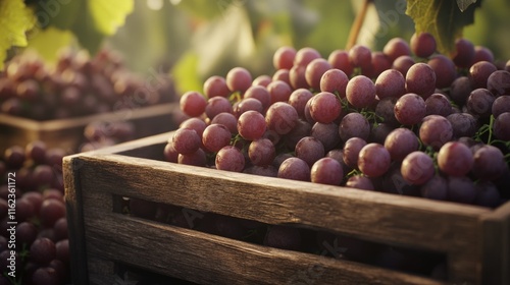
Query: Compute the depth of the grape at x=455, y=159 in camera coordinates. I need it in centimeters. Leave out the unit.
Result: 46.5
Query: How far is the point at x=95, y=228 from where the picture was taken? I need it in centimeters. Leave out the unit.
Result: 57.3
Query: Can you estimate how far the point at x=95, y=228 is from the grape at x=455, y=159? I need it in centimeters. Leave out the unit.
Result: 25.3
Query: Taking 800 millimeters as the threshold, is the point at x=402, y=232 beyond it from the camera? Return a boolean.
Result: False
